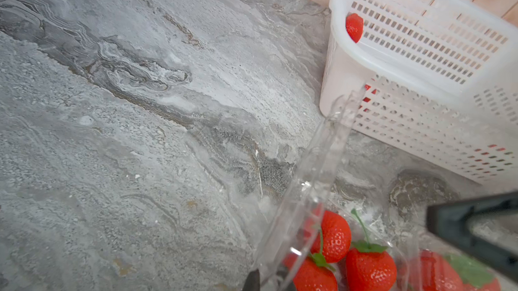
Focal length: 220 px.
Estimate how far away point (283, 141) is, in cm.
24.3
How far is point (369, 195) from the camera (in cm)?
24.1
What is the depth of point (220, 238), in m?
0.180
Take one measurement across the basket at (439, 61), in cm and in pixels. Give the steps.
True size ~ 22.0 cm
Edge pixels: (421, 157), (484, 11)
Size in pixels = sqrt((484 - 421)**2 + (157 - 11)**2) = 159 px
